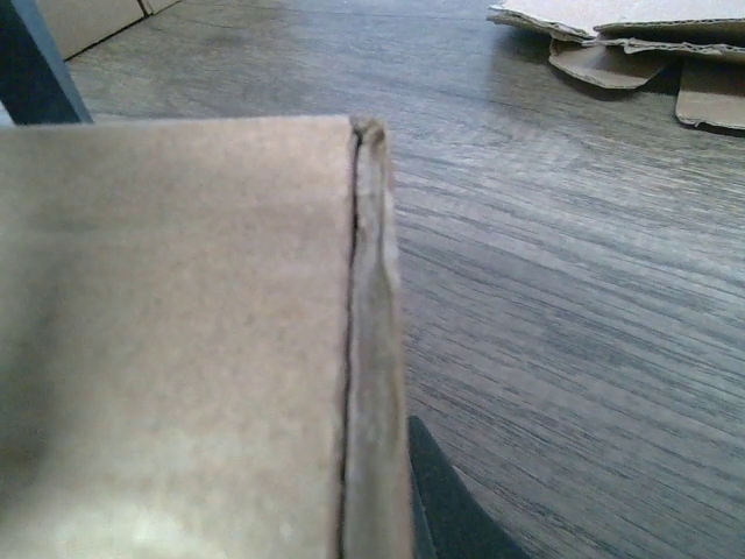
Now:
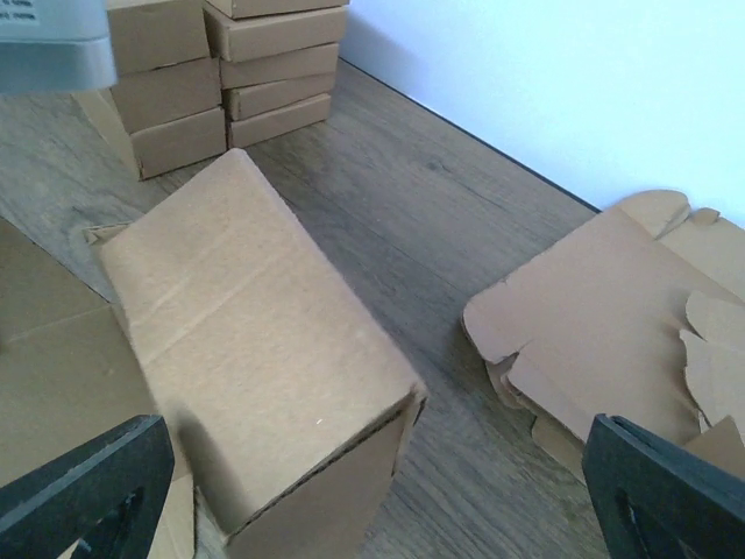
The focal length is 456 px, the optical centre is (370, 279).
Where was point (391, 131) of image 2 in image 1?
out of view
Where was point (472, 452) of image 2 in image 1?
[572, 176]
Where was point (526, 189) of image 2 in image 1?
out of view
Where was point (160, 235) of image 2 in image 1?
moved
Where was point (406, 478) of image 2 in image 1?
[459, 241]
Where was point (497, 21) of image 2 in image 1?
out of view
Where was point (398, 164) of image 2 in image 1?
out of view
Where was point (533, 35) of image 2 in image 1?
out of view
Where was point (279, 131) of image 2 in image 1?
out of view
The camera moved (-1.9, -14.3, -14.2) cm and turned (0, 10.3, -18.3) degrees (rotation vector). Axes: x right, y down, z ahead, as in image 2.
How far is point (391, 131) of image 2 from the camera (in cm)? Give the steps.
Same point in image 1: out of view, so can't triangulate
Depth ≈ 56.5 cm
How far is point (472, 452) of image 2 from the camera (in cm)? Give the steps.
Same point in image 1: (572, 176)
Lens distortion: small
With the camera's turn undone = (572, 176) rotated by (0, -10.3, 18.3) degrees = (502, 234)
Disparity in y = 234 - 452 = -218 px
Pixels from centre = 234 - 279 = -45 px
Depth = (focal length * move down - pixels from centre * move ahead) / disparity = (456 * (-14.3) - (-45) * (-14.2)) / (-218) = (-6520.8 - 639) / (-218) = -7159.8 / (-218) = 32.8 cm
